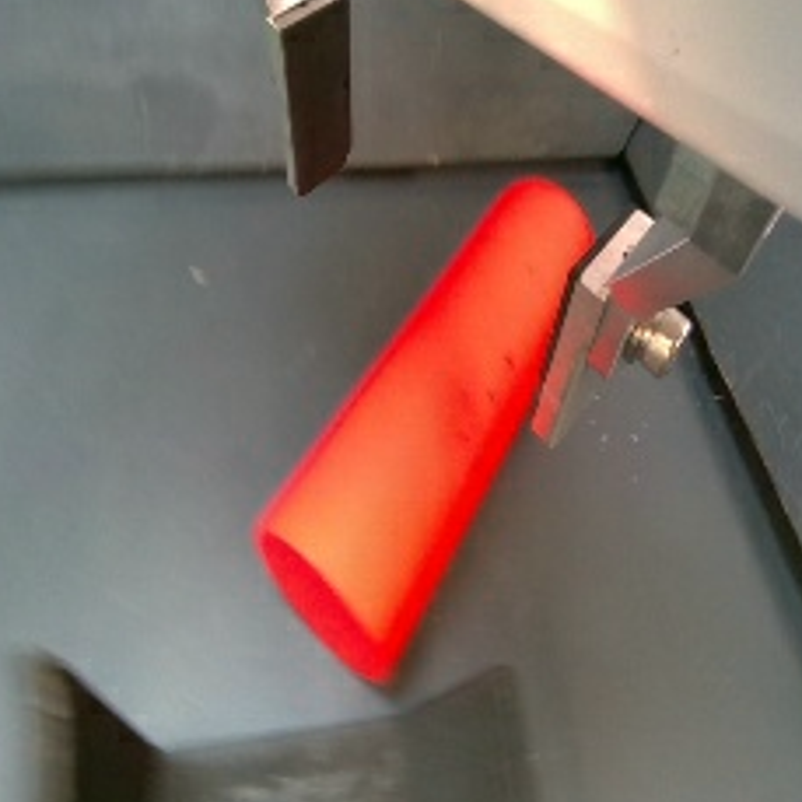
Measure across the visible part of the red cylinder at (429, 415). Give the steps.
Actual size ≈ 4.9 cm
Edge pixels: (362, 380), (502, 453)
Size in the image = √((502 - 362)² + (453 - 380)²) = 158 px
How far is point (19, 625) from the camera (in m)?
0.181
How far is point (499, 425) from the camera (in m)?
0.179
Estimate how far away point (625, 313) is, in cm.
10.4
